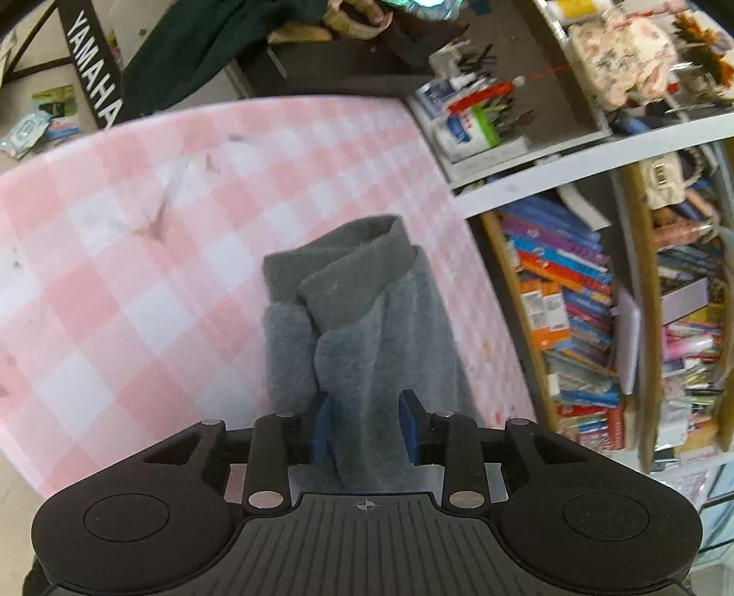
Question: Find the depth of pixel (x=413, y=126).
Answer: I'd estimate 46.2 cm.

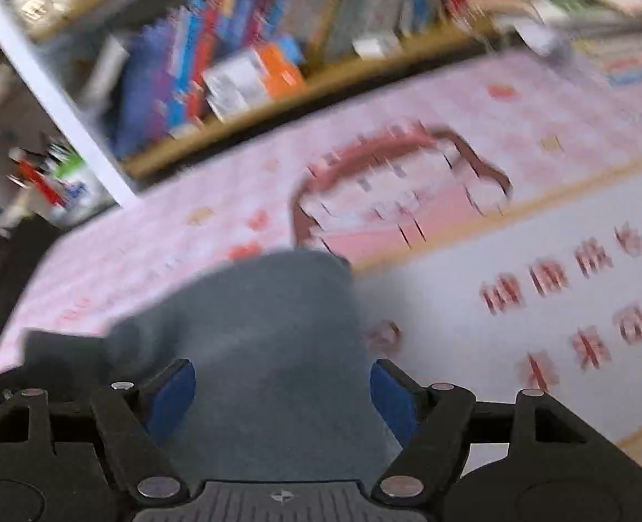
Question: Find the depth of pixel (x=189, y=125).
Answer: I'd estimate 62.9 cm.

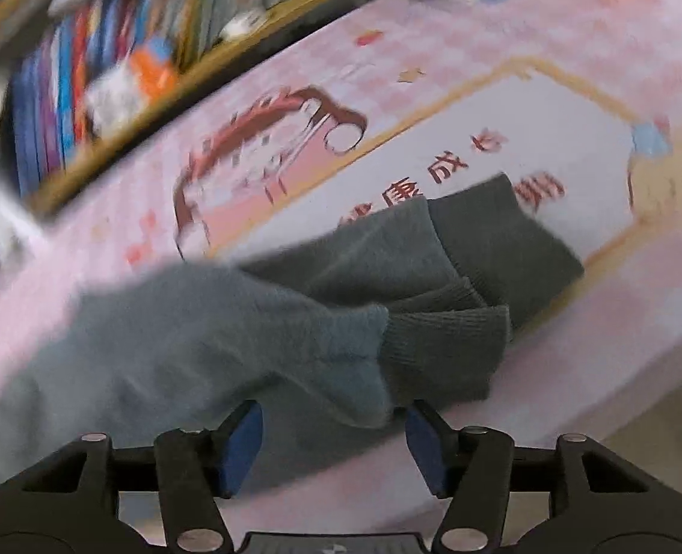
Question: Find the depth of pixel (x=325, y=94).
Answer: I'd estimate 42.6 cm.

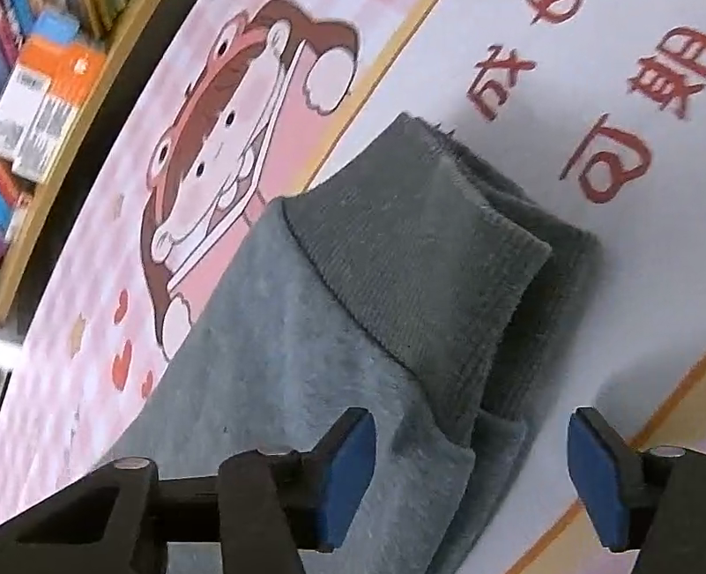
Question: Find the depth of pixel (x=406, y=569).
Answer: I'd estimate 16.1 cm.

